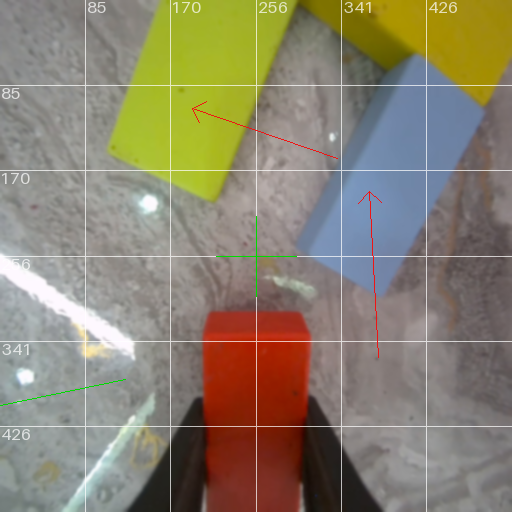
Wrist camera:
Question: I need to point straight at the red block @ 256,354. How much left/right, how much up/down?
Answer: Getting the TCP in line with the red block @ 256,354 takes 0.1 cm to the right and 3.0 cm up.

